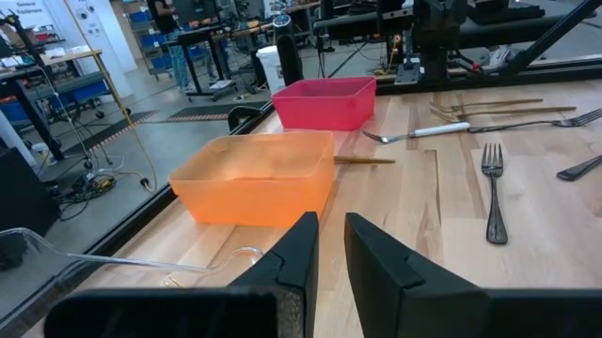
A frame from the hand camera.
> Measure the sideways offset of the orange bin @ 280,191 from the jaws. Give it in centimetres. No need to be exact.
3 to the left
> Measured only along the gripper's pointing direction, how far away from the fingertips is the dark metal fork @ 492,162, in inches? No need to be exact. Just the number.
11
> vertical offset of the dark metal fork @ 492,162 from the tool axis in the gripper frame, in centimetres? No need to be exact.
7 down
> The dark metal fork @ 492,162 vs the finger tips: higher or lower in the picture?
higher
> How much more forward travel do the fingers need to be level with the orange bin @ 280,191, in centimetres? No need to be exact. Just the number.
20
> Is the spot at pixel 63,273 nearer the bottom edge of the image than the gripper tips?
yes
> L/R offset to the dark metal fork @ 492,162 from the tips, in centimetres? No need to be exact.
23 to the right
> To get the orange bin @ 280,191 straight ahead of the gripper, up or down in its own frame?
down
